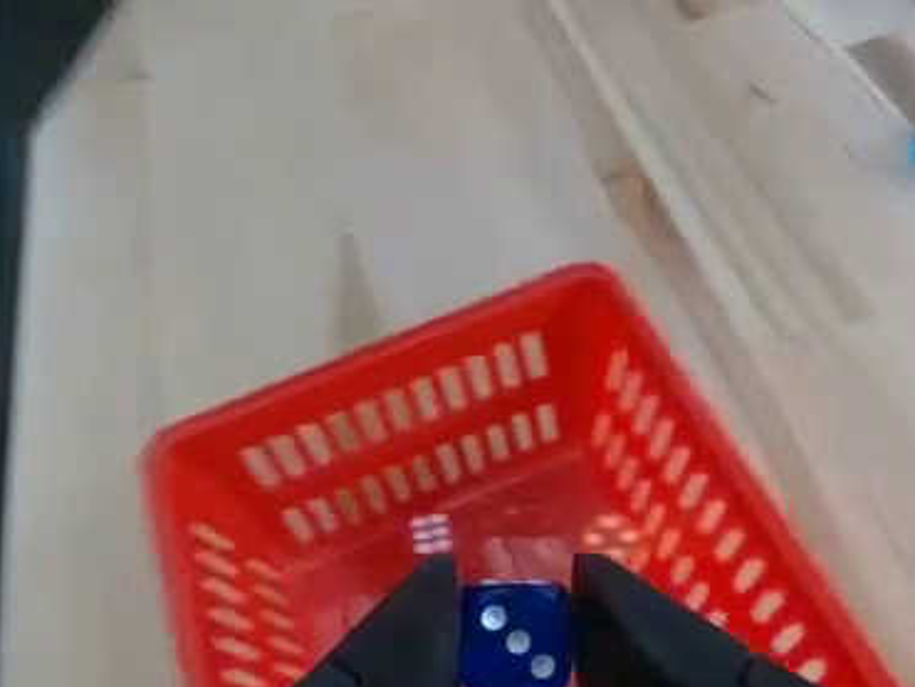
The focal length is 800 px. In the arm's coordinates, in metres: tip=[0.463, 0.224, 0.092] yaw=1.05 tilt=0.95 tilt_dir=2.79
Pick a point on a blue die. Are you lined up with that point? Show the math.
Blue die: pixel (513, 636)
Where the gripper would land if it went straight down: (527, 580)
Error right in the picture ≈ -0.001 m
Error up in the picture ≈ -0.010 m
Picture right, in the arm's axes = (cos(yaw), sin(yaw)) = (cos(1.05), sin(1.05)) = (0.498, 0.867)
Picture up, in the arm's axes = (-sin(yaw), cos(yaw)) = (-0.867, 0.498)
Move = error right × picture right + error up × picture up = -0.001 × (0.498, 0.867) + (-0.010) × (-0.867, 0.498) = (0.008, -0.006) m
Target = tip + move = (0.463, 0.224) + (0.008, -0.006) = (0.471, 0.218) m
Length of the move = √(0.008² + (-0.006)²) = 0.010 m
Lined up (within 0.02 m)? 0.010 < 0.02, so yes
